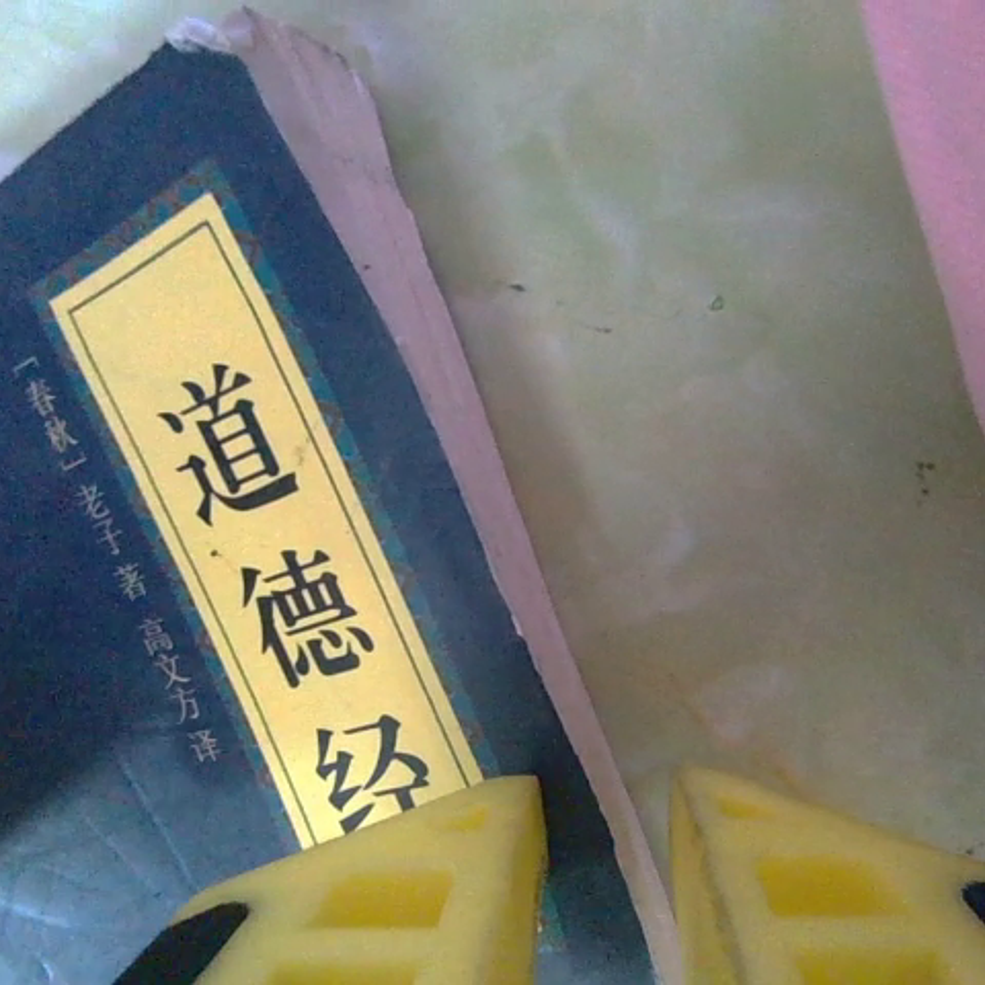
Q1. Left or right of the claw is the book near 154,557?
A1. Left.

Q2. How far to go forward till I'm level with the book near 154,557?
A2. 1.9 cm.

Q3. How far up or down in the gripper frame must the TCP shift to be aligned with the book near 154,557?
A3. 2.3 cm up.

